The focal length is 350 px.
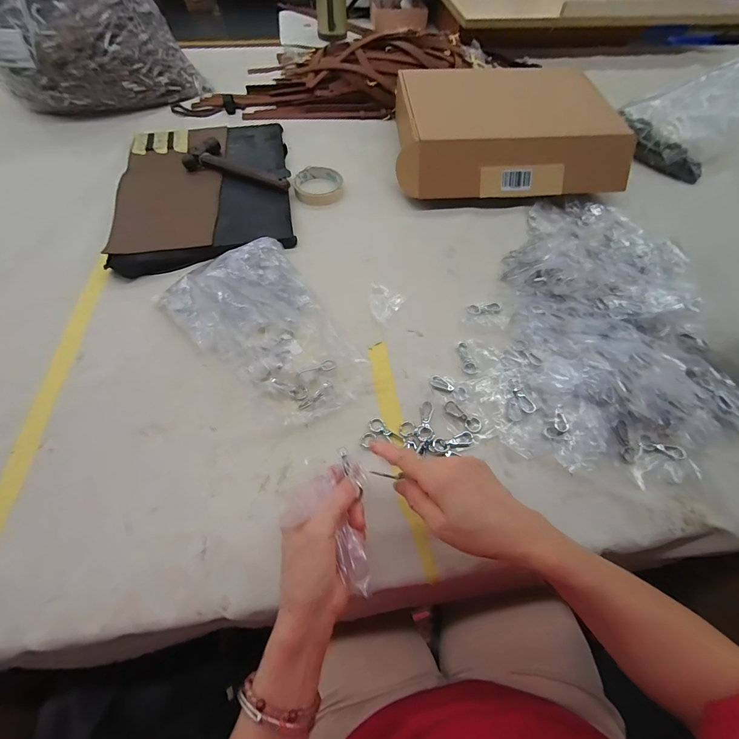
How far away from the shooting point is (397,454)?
0.297 metres

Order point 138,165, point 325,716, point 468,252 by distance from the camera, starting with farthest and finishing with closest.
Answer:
point 138,165, point 468,252, point 325,716

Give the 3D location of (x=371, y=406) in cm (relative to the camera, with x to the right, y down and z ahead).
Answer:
(0.2, 4.3, 40.7)

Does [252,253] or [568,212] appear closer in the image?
[252,253]

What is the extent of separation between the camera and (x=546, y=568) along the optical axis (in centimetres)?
25.0

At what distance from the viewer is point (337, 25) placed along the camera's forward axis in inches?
40.23

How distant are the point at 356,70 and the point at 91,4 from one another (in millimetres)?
490

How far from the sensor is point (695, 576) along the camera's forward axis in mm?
460

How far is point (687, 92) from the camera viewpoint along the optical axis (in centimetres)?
76.8

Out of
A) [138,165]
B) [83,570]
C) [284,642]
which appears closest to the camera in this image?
[284,642]

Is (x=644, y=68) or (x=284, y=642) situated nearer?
(x=284, y=642)

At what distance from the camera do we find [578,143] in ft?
1.857

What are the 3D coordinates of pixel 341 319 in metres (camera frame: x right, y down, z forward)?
(-0.037, -0.065, 0.460)

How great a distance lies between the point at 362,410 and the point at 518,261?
0.338 metres

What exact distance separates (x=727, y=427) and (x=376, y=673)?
1.669 feet

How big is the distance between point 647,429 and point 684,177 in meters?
0.654

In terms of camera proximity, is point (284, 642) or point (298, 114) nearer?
point (284, 642)

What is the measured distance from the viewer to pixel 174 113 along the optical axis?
2.443ft

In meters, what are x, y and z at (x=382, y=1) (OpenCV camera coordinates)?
(0.042, -1.185, 1.139)

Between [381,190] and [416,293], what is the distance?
0.779ft

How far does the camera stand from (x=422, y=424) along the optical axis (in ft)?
1.294

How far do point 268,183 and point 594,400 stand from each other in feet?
1.862

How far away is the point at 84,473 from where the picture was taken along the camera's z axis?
36.2cm
